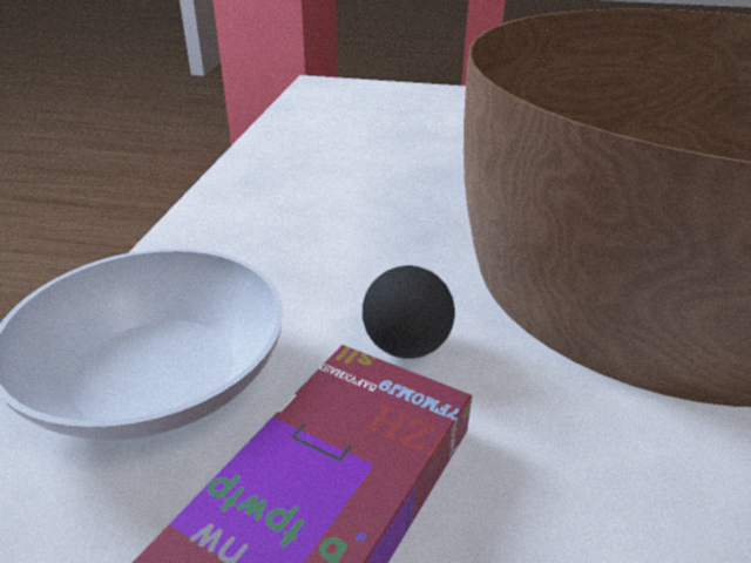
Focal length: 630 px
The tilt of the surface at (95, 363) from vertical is 90 deg.
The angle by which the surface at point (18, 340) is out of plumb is 28 deg.
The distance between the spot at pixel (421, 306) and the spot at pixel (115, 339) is 14.3 centimetres.
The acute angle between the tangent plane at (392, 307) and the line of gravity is 39 deg.
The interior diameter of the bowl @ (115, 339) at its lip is 11.0 centimetres.
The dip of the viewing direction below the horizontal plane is 35 deg.
